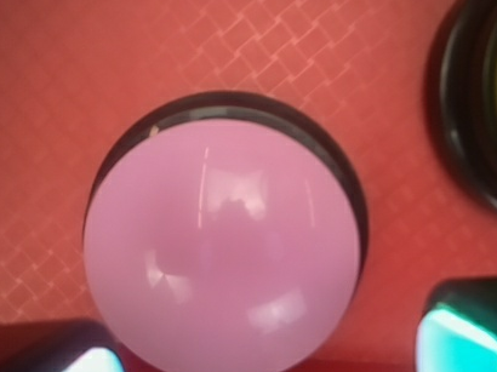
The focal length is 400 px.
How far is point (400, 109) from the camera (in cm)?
12.9
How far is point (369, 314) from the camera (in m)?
0.140
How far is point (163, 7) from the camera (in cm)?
12.2
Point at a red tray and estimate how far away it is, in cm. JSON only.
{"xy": [46, 41], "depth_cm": 12.3}
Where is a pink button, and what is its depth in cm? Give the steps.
Position in the image: (221, 242)
Edge pixels: (101, 311), (343, 190)
Size in pixels = √((343 − 101)² + (311 − 190)²) = 271 px
Real size ≈ 7.0 cm
Distance from the camera = focal length × real size ÷ size in pixels = 400 × 7.0 ÷ 271 = 10.3 cm
